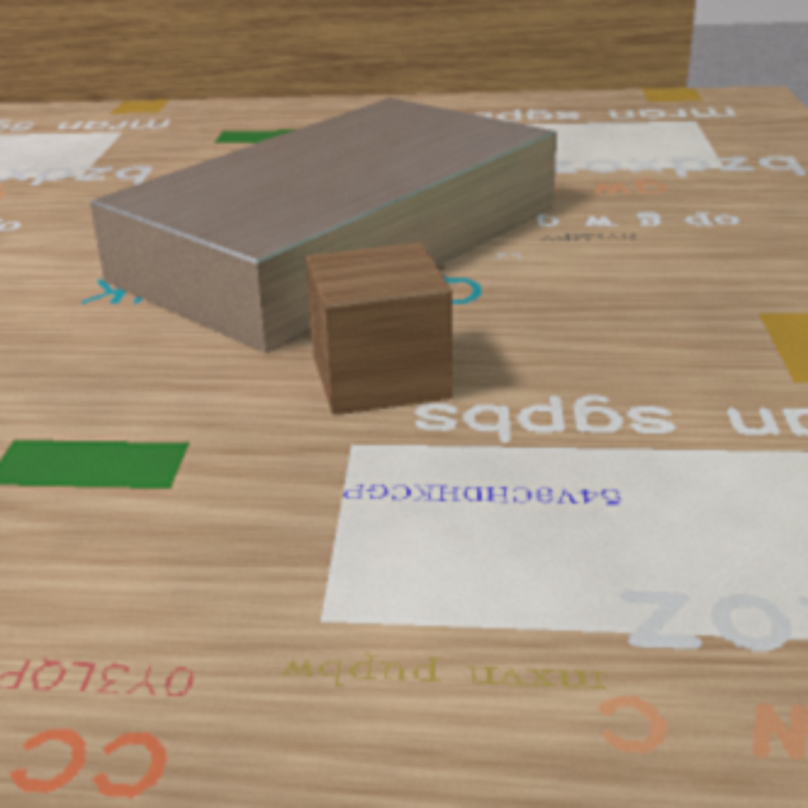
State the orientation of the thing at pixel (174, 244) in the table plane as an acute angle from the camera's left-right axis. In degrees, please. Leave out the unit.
49

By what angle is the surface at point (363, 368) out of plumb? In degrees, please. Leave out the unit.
0

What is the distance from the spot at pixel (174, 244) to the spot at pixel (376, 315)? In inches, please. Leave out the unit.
3

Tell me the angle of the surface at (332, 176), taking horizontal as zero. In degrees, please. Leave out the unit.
0

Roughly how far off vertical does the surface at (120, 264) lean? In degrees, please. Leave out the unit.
0

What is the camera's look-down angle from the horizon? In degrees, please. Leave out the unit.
31

